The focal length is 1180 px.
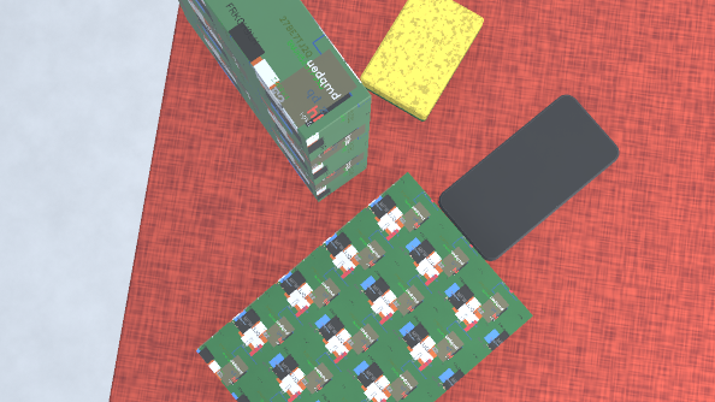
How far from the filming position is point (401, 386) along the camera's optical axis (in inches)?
39.46

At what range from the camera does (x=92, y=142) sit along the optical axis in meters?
2.000

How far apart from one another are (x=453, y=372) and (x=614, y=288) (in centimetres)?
16.6

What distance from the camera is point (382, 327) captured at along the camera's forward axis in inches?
39.74

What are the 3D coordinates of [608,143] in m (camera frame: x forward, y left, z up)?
(1.056, -0.224, 0.051)

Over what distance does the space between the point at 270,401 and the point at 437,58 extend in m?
0.334

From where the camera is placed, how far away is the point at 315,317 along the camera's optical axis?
3.315ft

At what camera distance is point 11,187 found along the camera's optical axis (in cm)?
198.8

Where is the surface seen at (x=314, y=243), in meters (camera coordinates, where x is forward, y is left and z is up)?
(1.050, 0.038, -0.038)

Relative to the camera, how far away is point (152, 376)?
40.65 inches

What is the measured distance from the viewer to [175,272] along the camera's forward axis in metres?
1.046

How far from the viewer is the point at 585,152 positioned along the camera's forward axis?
1055mm

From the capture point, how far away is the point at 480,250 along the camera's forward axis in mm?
1041

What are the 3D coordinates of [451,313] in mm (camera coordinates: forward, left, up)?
(1011, -81, -96)
